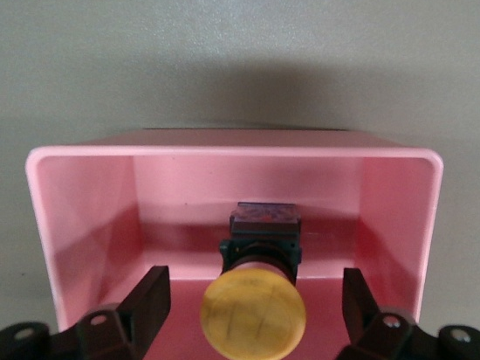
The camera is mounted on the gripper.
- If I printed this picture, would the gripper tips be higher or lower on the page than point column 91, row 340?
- Higher.
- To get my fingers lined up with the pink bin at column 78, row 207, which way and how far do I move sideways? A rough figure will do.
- Left 70 mm.
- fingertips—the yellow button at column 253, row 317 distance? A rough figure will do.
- About 45 mm.
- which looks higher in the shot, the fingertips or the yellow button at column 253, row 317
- The fingertips.
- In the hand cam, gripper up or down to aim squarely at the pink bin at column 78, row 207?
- Up.
